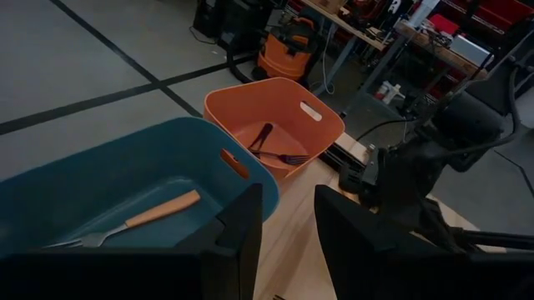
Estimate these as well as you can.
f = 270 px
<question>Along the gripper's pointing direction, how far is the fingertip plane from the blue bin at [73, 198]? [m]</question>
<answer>Something like 0.168 m.</answer>
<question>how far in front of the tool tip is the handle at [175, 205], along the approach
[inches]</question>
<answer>Estimated 9.8 in.</answer>
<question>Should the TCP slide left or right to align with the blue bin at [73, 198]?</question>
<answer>From what I can see, left.</answer>
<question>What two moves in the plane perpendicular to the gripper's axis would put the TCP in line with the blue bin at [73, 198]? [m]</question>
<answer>The gripper should go 0.231 m to the left and 0.096 m down.</answer>
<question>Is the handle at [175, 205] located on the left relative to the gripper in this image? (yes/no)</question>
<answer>yes</answer>
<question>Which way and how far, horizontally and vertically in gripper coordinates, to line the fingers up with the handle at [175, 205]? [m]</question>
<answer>The sideways and vertical offset from the gripper's axis to the handle at [175, 205] is 0.148 m to the left and 0.153 m down.</answer>
